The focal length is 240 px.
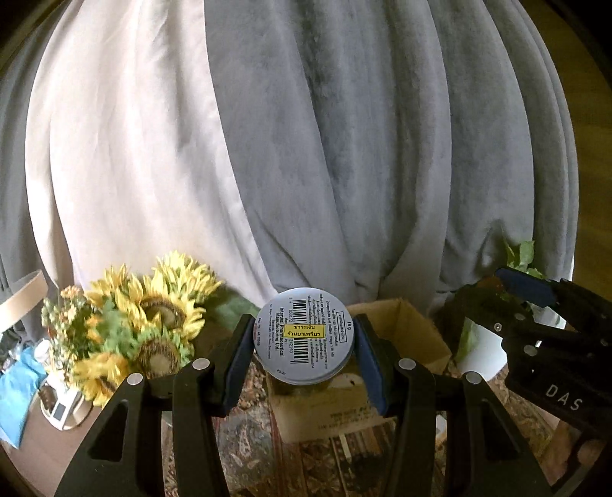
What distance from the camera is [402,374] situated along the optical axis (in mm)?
70

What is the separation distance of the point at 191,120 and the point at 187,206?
0.134m

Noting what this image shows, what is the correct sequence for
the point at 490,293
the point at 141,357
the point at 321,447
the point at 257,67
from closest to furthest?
the point at 490,293
the point at 141,357
the point at 257,67
the point at 321,447

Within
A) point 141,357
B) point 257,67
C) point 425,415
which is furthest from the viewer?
point 257,67

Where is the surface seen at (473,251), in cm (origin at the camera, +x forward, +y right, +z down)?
(36.8, 32.8, -1.5)

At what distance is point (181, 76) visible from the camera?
0.770 feet

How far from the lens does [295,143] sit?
260 millimetres

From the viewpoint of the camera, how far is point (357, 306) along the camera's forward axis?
0.359 m

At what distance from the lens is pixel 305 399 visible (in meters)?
0.216

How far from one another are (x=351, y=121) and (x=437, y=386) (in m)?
0.295

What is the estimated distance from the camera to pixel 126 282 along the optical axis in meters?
0.241

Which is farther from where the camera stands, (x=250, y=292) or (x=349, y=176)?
(x=250, y=292)

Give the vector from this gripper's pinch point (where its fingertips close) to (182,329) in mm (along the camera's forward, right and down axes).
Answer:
(91, -130, 41)

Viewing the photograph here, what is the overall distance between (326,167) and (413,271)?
0.207 m

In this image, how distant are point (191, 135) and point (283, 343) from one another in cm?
31.8

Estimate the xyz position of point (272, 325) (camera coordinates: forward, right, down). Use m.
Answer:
(0.108, -0.015, 0.031)

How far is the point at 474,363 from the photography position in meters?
0.313

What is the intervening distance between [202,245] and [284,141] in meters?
0.184

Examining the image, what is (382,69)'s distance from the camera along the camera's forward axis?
252 millimetres

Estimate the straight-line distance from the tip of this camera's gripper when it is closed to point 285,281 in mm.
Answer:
319

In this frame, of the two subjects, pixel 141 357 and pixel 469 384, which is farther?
pixel 141 357

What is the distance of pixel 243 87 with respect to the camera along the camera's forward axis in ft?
0.823

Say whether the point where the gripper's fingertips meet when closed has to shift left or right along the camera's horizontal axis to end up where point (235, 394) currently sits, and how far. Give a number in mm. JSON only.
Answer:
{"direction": "left", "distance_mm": 25}

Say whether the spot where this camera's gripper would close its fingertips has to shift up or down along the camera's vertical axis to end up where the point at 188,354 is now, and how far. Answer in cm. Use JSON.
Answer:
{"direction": "down", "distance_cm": 5.6}

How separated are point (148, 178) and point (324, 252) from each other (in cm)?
28.2

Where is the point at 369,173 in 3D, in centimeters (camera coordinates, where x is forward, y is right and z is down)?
(30.1, 9.2, -11.9)

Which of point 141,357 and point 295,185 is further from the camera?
point 295,185
